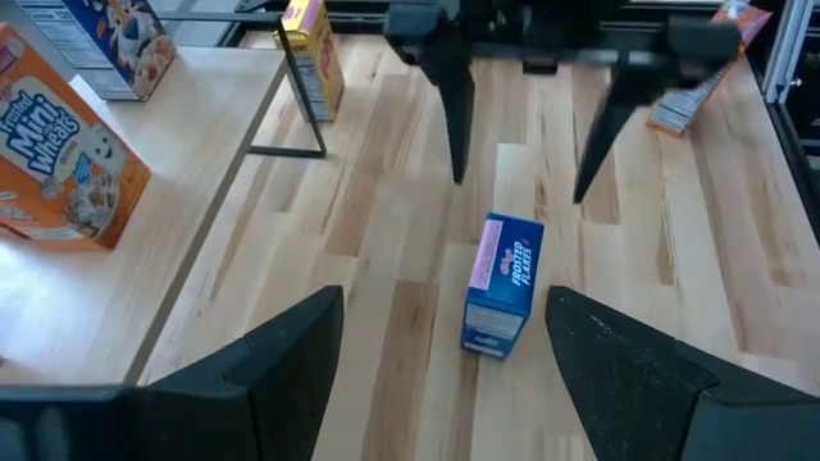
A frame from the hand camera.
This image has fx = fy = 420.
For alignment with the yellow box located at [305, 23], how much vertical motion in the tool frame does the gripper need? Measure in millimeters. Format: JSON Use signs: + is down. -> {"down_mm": -117}
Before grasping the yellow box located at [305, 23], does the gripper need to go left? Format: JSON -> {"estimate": true}
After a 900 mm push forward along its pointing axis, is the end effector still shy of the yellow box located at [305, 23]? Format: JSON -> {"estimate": false}
